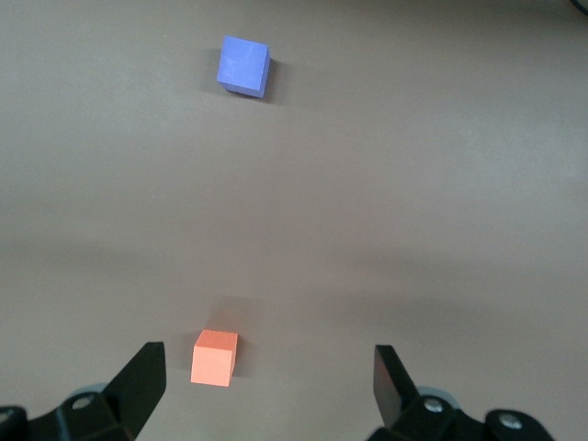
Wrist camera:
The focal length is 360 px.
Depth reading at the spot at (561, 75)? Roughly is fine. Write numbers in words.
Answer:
Fifty-four centimetres
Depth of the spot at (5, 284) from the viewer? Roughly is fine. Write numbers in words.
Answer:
Fifty-nine centimetres
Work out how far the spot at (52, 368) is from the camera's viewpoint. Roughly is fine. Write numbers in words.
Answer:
Sixty-one centimetres
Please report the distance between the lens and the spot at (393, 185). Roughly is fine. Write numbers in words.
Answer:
Fifty-seven centimetres
